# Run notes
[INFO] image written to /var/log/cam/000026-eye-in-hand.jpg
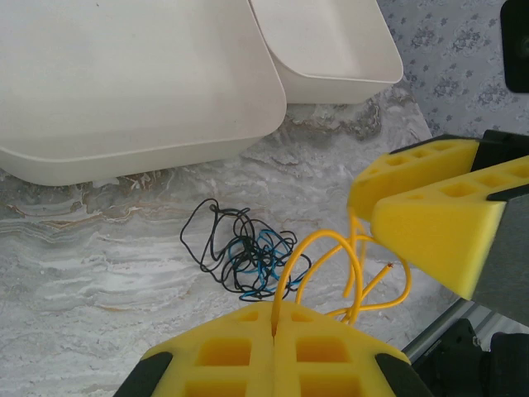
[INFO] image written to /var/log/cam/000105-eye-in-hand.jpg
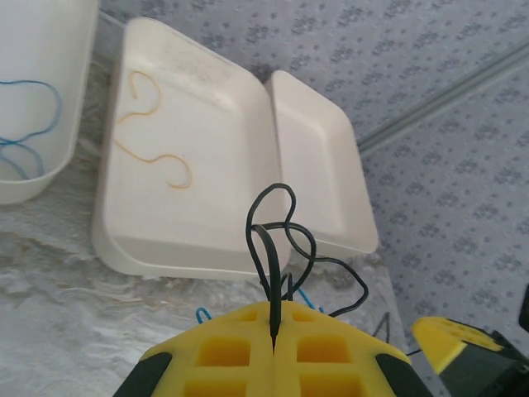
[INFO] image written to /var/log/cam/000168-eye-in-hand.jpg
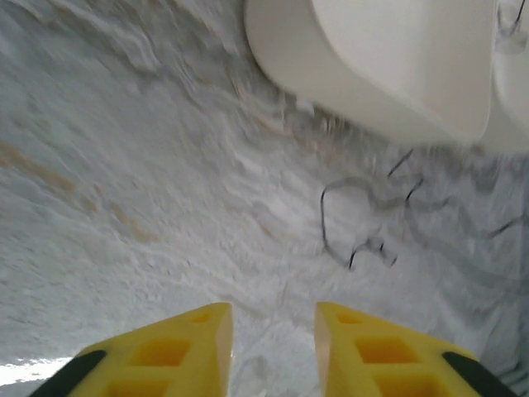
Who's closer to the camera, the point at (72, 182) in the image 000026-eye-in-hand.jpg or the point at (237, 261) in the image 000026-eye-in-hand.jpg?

The point at (72, 182) in the image 000026-eye-in-hand.jpg is the nearer one.

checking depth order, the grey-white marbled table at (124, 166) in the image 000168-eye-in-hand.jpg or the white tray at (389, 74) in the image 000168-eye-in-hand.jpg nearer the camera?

The grey-white marbled table is nearer the lens.

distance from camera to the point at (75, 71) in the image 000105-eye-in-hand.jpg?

That's 398 mm.

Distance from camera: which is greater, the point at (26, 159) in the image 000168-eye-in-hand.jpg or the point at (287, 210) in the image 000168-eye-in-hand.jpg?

The point at (287, 210) in the image 000168-eye-in-hand.jpg is further away.

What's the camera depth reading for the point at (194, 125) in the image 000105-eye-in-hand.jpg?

Around 538 mm.

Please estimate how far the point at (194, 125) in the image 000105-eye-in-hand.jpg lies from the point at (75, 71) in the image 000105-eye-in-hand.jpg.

~186 mm

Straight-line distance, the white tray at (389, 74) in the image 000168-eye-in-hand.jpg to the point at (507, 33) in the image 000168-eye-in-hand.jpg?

Roughly 375 mm in a straight line.

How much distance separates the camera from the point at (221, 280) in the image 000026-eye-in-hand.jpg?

The camera is 314 mm from the point at (221, 280) in the image 000026-eye-in-hand.jpg.

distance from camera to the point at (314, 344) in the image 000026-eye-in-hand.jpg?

71 mm or so.

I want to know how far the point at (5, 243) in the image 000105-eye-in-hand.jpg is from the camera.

Roughly 314 mm.

